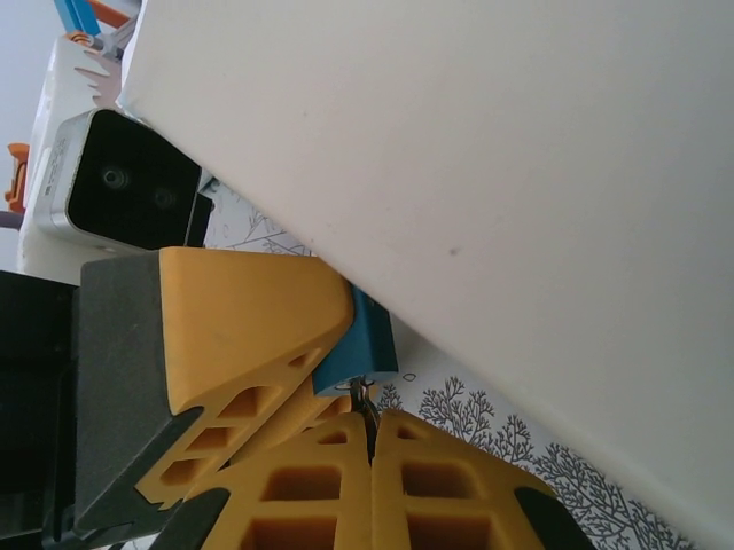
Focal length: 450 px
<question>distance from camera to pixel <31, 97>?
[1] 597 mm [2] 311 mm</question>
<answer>1</answer>
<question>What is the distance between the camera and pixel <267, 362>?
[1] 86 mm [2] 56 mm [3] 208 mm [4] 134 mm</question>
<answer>1</answer>
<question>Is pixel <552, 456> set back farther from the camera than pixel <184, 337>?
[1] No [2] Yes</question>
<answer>2</answer>
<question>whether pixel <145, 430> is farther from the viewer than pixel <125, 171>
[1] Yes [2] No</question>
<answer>2</answer>
